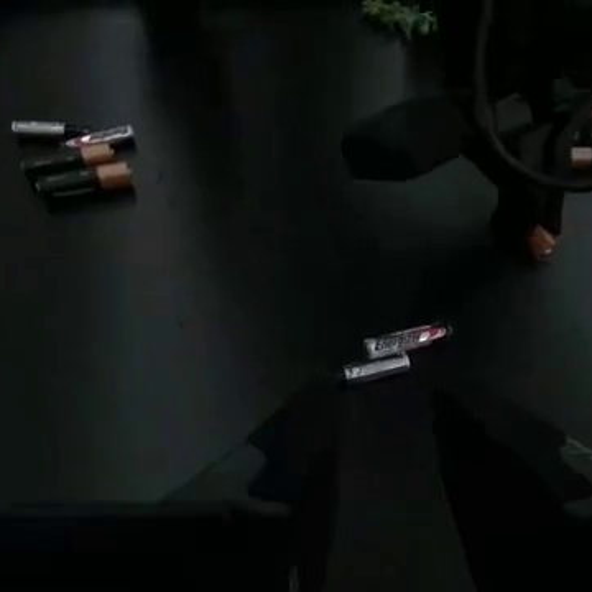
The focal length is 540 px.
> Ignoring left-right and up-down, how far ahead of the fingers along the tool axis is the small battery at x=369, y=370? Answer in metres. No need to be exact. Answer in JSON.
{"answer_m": 0.12}
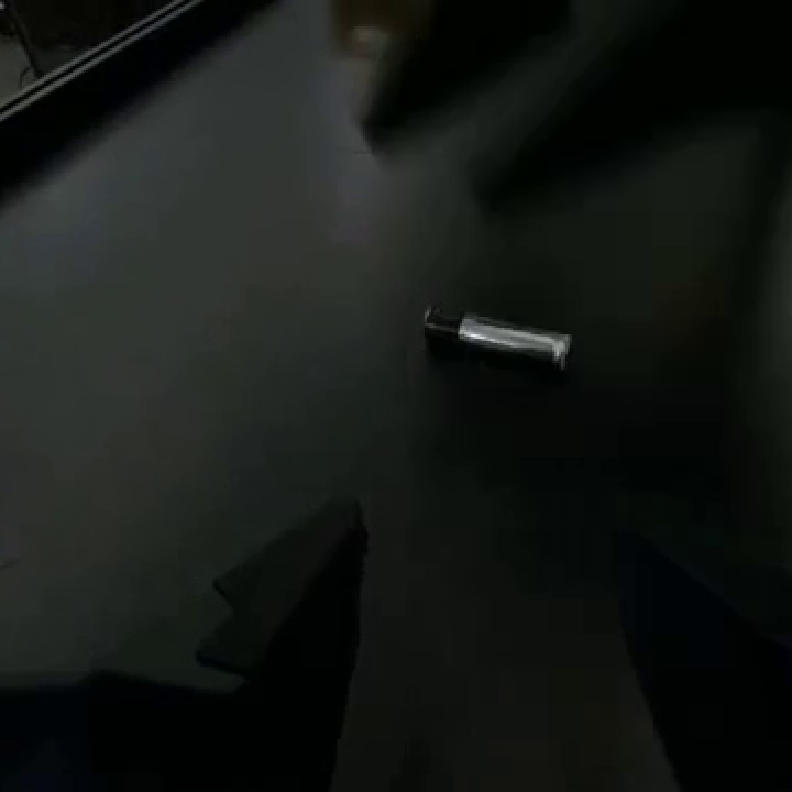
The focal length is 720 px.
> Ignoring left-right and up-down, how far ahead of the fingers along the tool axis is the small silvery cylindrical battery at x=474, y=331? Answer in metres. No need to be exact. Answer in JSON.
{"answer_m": 0.11}
